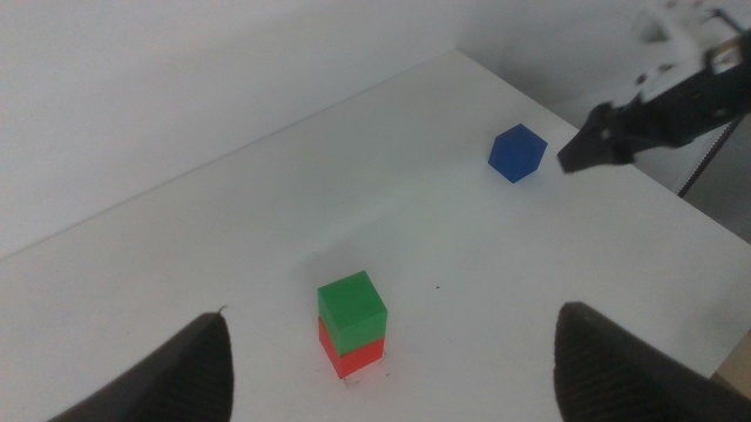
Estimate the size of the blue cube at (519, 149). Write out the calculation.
Real size ≈ 6.8 cm
Edges: (500, 173), (533, 133)
Size in pixels = √((533 - 500)² + (173 - 133)²) = 52 px
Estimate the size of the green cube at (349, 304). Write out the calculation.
Real size ≈ 6.8 cm
Edges: (338, 280), (367, 343)
Size in pixels = √((367 - 338)² + (343 - 280)²) = 69 px
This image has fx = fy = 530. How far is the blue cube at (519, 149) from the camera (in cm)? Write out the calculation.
Distance from the camera = focal length · real size / size in pixels = 530 · 6.8 / 52 = 69.3 cm
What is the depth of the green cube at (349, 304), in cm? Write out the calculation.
Distance from the camera = focal length · real size / size in pixels = 530 · 6.8 / 69 = 52.2 cm
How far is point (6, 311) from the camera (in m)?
0.596
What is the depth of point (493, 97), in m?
0.835
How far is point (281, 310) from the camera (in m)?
0.600
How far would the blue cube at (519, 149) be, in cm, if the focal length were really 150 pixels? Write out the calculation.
Distance from the camera = focal length · real size / size in pixels = 150 · 6.8 / 52 = 19.6 cm
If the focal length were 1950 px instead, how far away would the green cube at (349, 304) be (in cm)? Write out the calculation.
Distance from the camera = focal length · real size / size in pixels = 1950 · 6.8 / 69 = 192.2 cm
